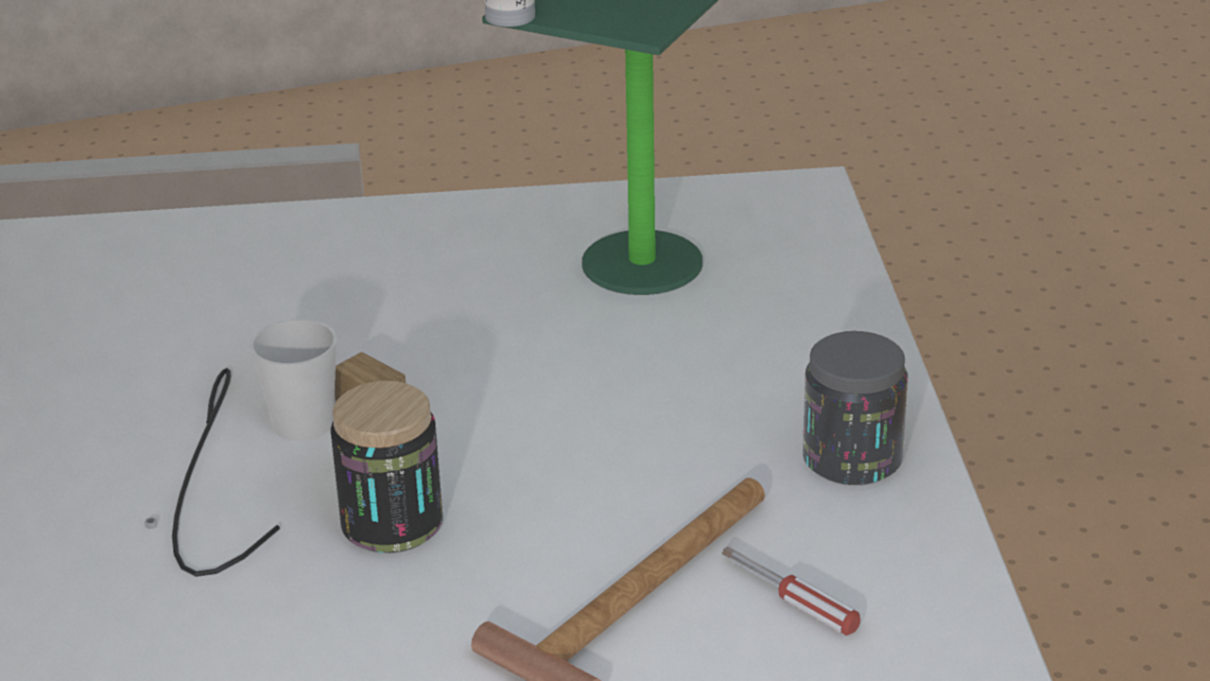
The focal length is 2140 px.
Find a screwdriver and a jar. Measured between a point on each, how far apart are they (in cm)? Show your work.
Screwdriver: pixel (803, 595), depth ≈ 168.6 cm
Jar: pixel (387, 466), depth ≈ 172.2 cm
Difference in the image plane ≈ 34.6 cm
Depth difference = 172.2 − 168.6 = 3.6 cm
Straight-line distance = √(difference in the image plane² + depth difference²) = √(34.6² + 3.6²) = 34.8 cm
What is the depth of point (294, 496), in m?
1.846
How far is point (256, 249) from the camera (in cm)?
221.3
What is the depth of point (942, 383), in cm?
320.7
